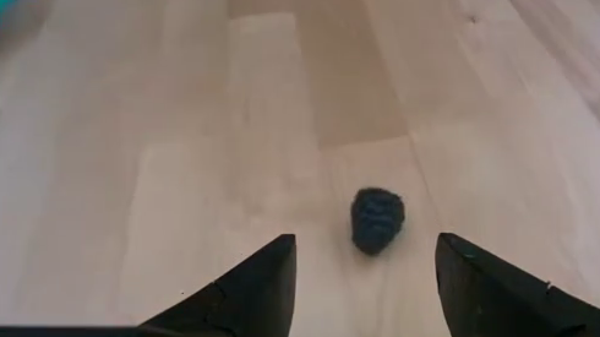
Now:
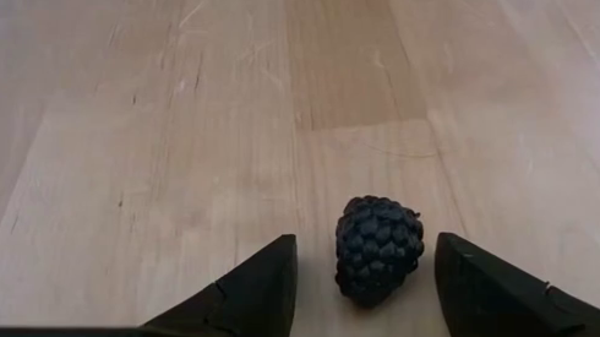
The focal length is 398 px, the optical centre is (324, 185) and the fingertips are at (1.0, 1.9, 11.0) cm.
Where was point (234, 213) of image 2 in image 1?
[282, 204]
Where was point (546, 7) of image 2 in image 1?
[494, 48]
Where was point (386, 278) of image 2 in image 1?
[382, 235]
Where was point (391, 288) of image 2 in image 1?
[385, 242]
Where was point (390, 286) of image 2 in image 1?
[384, 240]
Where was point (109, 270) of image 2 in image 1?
[206, 244]
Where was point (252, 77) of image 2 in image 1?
[286, 110]
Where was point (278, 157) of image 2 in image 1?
[308, 166]
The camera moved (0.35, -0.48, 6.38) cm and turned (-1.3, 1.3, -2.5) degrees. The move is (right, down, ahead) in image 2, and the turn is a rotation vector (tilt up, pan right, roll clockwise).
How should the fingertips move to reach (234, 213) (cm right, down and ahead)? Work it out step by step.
Same point in image 1: (282, 204)
Lens distortion: small
Without the rotation = (282, 204) rotated by (1.3, -1.3, 2.5) degrees = (272, 193)
Disparity in x = 272 - 234 = 38 px
Pixels from centre = 272 - 324 = -52 px
Depth = (focal length * move right - pixels from centre * move ahead) / disparity = (398 * 0.35 - (-52) * 6.38) / 38 = (139.3 - (-331.76)) / 38 = 471.06 / 38 = 12.4 cm
Right of the camera = (x - centre x) * depth / focal length = (234 - 324) * 12.4 / 398 = -2.8 cm
Down from the camera = (y - centre y) * depth / focal length = (213 - 185) * 12.4 / 398 = 0.9 cm
Offset = (right, down, depth) - fingertips = (-2.8, 0.9, 12.4) - (1.0, 1.9, 11.0) = (-3.8, -1.0, 1.4) cm
Is that point where the fingertips would close? no
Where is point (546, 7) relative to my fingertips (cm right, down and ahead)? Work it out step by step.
Same point in image 1: (494, 48)
Lens distortion: small
Without the rotation = (494, 48) rotated by (1.3, -1.3, 2.5) degrees = (491, 47)
Disparity in x = 491 - 546 = -55 px
Pixels from centre = 491 - 324 = 167 px
Depth = (focal length * move right - pixels from centre * move ahead) / disparity = (398 * 0.35 - 167 * 6.38) / (-55) = (139.3 - 1065.46) / (-55) = -926.16 / (-55) = 16.8 cm
Right of the camera ≈ 9.5 cm
Down from the camera ≈ -7.6 cm
Offset = (right, down, depth) - fingertips = (9.5, -7.6, 16.8) - (1.0, 1.9, 11.0) = (8.5, -9.5, 5.8) cm
Is that point where the fingertips would close? no
